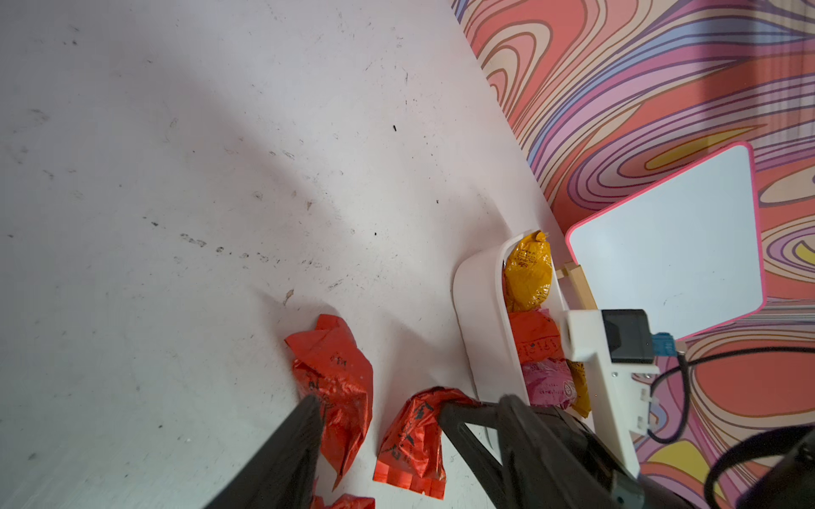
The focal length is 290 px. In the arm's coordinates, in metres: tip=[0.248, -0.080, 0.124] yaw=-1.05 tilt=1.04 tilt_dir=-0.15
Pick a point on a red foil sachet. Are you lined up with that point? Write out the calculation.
Red foil sachet: pixel (332, 370)
Where the gripper would land if lowered vertically: (269, 379)
Offset right in the image ≈ 0.017 m
Offset up in the image ≈ 0.006 m
Image right, in the arm's axes = (cos(yaw), sin(yaw)) = (cos(-1.05), sin(-1.05)) = (0.498, -0.867)
Image up, in the arm's axes = (-sin(yaw), cos(yaw)) = (0.867, 0.498)
Move = offset right · image right + offset up · image up = 0.017 · (0.498, -0.867) + 0.006 · (0.867, 0.498) = (0.014, -0.012) m
New position = tip + move = (0.248, -0.080) + (0.014, -0.012) = (0.262, -0.092) m
Distance to move = √(0.014² + (-0.012)²) = 0.018 m
Lined up (within 0.02 m)? 0.018 < 0.02, so yes
